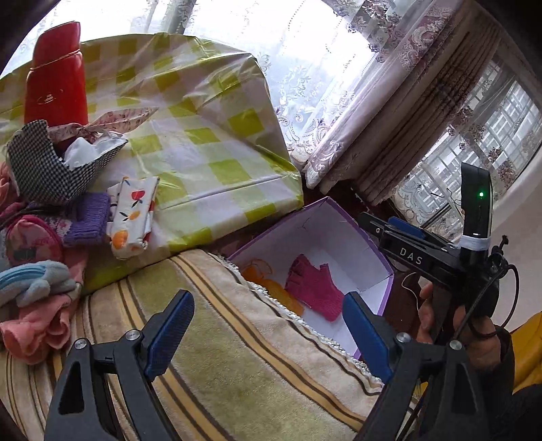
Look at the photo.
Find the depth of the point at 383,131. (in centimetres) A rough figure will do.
104 cm

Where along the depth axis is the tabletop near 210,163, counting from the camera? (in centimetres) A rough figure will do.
30 cm

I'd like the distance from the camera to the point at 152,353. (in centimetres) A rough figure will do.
6 cm

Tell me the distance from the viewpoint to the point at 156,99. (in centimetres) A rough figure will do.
35 cm

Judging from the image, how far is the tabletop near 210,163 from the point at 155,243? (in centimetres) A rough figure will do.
16 cm

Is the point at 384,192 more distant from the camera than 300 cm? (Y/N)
N

